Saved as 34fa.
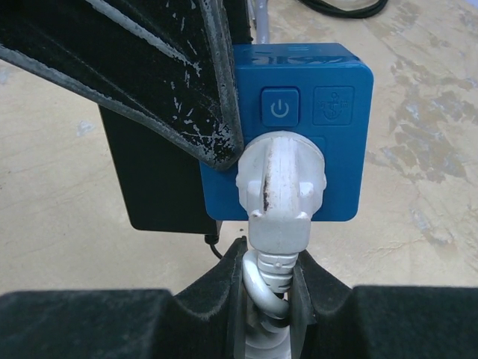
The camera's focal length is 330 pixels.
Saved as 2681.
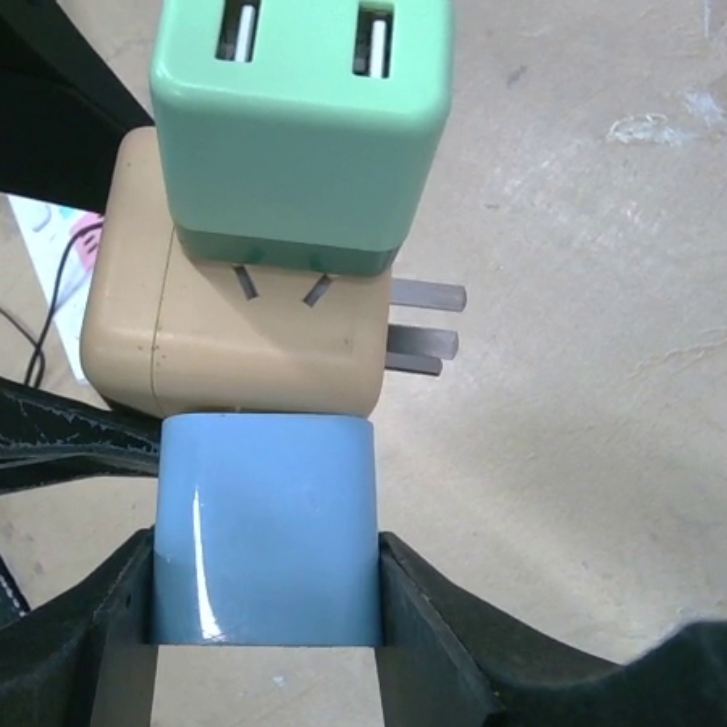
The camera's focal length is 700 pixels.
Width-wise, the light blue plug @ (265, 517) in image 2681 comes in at 40 millimeters.
